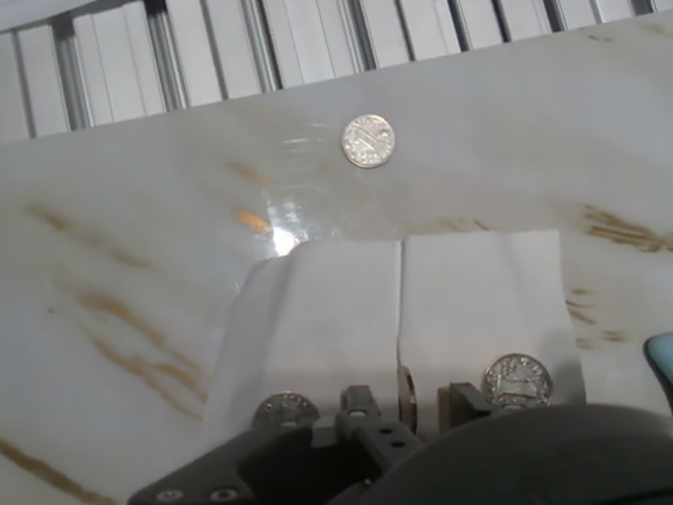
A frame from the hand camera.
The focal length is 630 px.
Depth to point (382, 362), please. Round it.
23 cm, roughly.
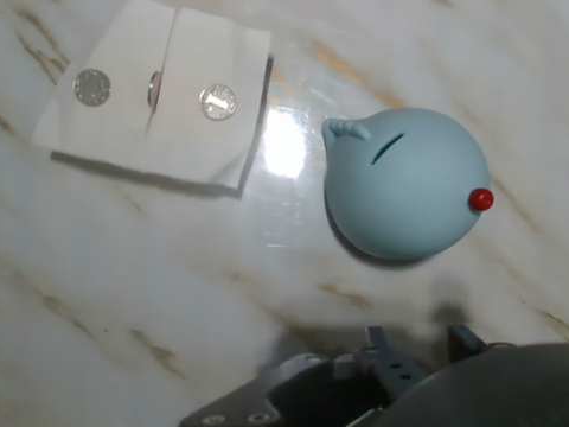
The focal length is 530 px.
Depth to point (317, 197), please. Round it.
42 cm, roughly.
